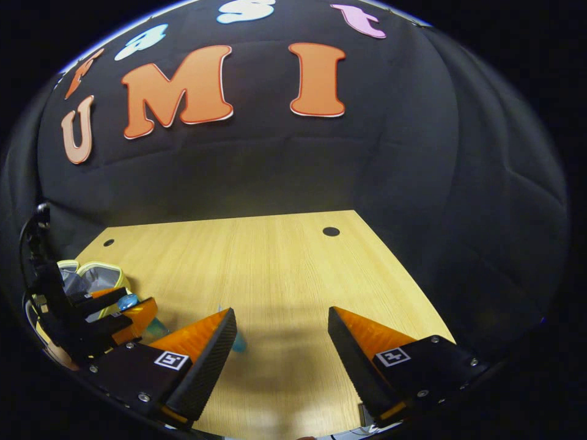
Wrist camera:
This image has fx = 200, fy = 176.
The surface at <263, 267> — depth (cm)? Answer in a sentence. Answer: The camera's distance to the surface at <263, 267> comes out to 41.2 cm.
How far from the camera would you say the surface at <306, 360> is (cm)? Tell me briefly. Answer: The surface at <306, 360> is at a depth of 21.5 cm.
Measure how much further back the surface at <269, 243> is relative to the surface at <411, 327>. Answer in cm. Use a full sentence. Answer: The depth gap between the surface at <411, 327> and the farther surface at <269, 243> is 25.2 cm.
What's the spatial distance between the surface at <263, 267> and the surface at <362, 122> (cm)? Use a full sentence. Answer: The direct distance between the surface at <263, 267> and the surface at <362, 122> works out to 52.4 cm.
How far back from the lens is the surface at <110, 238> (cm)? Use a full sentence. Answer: The surface at <110, 238> appears at a camera distance of 50.0 cm.
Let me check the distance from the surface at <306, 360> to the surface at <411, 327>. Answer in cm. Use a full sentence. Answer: distance from the surface at <306, 360> to the surface at <411, 327> is roughly 19.0 cm
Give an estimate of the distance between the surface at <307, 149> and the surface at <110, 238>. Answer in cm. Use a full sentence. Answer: distance from the surface at <307, 149> to the surface at <110, 238> is roughly 79.2 cm
